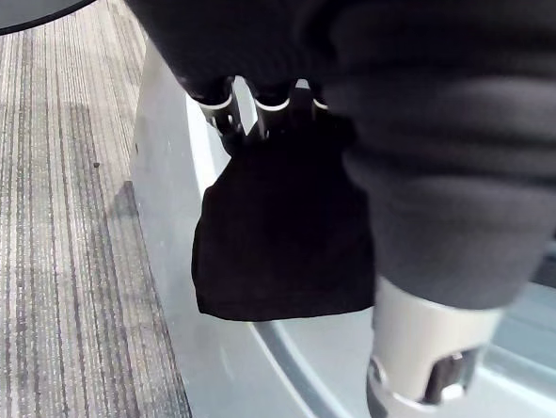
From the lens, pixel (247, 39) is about 6.3 cm away.
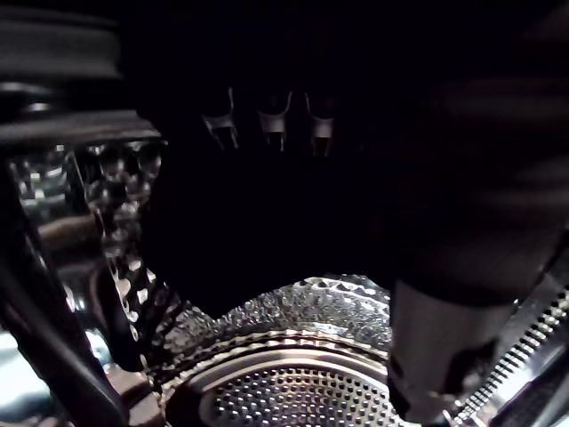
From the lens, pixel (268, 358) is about 43.0 cm away.
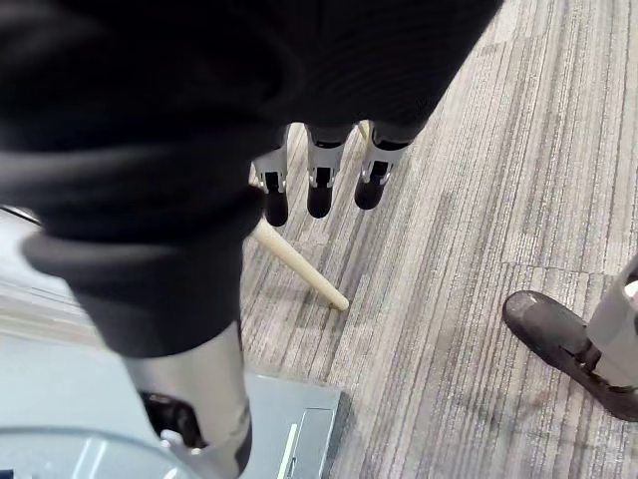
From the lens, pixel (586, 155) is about 48.2 cm away.
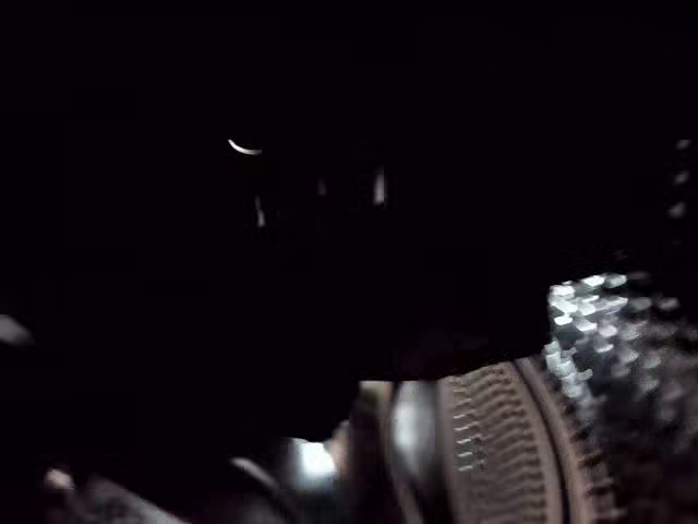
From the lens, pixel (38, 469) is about 17.7 cm away.
